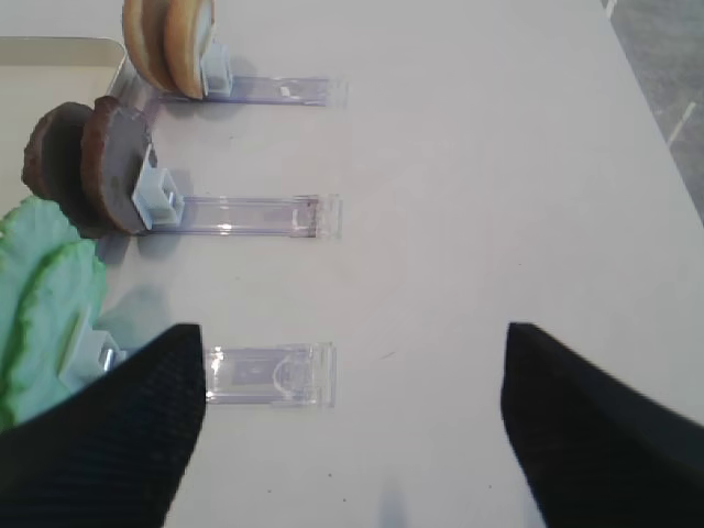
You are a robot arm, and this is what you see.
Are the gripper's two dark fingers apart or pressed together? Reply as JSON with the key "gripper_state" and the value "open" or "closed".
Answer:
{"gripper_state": "open"}
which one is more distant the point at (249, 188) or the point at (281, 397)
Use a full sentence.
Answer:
Of the point at (249, 188) and the point at (281, 397), the one sitting further away is the point at (249, 188).
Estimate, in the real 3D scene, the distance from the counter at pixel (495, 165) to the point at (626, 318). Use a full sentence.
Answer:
The vector from the counter at pixel (495, 165) to the point at (626, 318) has a length of 147 mm.
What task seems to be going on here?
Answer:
The gripper seems to be handling toy burger ingredients held in clear holders on a table.
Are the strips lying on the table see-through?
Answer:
Yes, they are see-through.
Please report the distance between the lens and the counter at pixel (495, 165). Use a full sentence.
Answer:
From the viewpoint of this photo, the counter at pixel (495, 165) is 420 mm away.
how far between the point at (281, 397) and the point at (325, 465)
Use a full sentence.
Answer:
The distance of the point at (281, 397) from the point at (325, 465) is about 44 mm.
